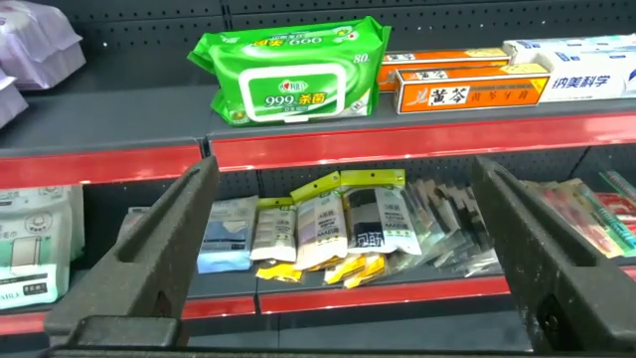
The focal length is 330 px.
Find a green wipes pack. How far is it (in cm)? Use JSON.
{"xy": [288, 81], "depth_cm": 35.1}
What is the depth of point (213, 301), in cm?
69.9
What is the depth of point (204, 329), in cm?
84.2
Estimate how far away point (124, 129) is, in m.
0.418
